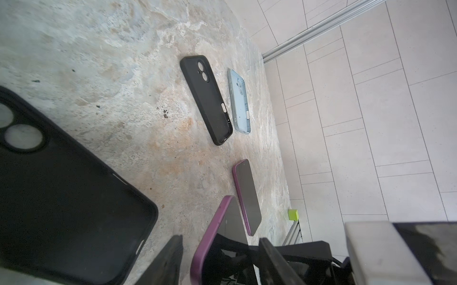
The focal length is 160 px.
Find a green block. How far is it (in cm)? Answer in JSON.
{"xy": [293, 214], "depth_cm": 60.7}
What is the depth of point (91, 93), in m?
0.149
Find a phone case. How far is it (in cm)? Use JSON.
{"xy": [61, 197], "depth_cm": 11.9}
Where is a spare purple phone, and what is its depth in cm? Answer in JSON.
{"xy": [247, 197], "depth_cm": 34.4}
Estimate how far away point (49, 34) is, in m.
0.132
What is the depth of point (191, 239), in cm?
21.2
